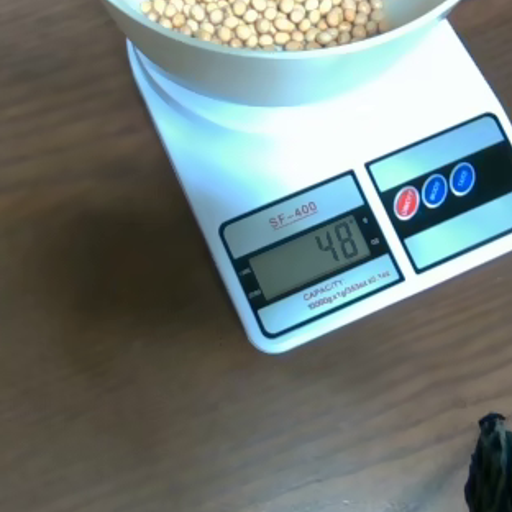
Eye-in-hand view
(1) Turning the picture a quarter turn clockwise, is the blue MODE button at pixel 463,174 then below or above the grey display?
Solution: below
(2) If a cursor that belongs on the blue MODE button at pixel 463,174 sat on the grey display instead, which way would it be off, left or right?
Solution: left
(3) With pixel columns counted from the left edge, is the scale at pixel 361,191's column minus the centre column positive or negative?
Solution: positive
